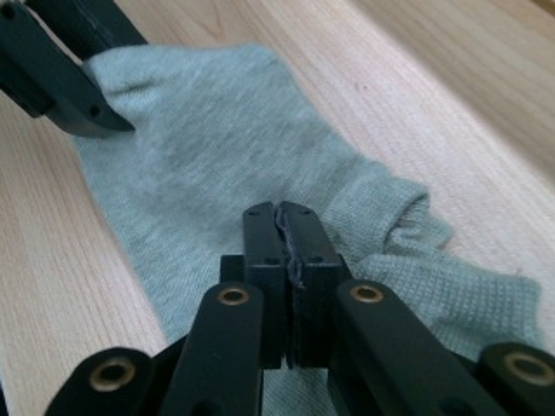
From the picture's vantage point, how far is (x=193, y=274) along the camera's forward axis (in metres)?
0.10

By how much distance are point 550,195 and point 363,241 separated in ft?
0.18

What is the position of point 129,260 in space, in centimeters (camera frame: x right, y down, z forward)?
(-4.3, 1.6, 10.7)

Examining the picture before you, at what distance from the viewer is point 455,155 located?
0.382 ft

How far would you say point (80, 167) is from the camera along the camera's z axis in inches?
5.15

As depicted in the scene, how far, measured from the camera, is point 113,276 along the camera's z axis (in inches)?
4.51

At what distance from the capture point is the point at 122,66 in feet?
0.28

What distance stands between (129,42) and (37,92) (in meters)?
0.03

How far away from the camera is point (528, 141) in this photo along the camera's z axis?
0.378ft

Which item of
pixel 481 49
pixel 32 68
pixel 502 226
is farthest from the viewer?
pixel 481 49

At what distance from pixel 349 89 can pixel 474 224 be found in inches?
2.25

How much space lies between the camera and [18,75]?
0.273 ft

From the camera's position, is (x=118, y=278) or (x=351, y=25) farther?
(x=351, y=25)

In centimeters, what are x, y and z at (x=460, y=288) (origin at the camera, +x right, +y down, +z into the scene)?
(4.1, 1.8, 9.0)

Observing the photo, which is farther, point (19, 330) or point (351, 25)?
point (351, 25)

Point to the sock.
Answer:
[207,148]

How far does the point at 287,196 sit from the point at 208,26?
88 mm

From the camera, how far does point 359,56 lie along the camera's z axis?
0.13 metres
